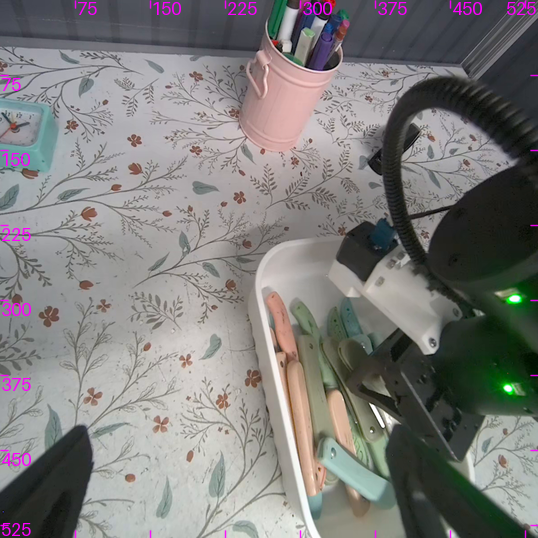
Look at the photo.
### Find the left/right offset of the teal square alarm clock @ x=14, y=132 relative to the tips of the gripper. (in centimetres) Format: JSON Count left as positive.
{"left_cm": 22.2}

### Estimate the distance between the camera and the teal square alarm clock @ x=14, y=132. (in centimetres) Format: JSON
{"estimate_cm": 29.8}

